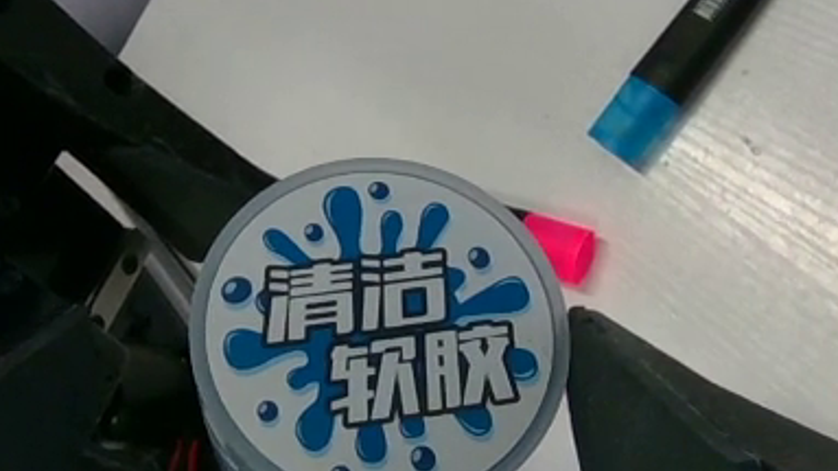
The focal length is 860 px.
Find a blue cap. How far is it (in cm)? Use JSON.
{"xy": [635, 121], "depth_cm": 36.6}
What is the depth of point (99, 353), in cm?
15.5
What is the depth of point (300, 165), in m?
0.505
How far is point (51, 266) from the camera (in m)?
0.224
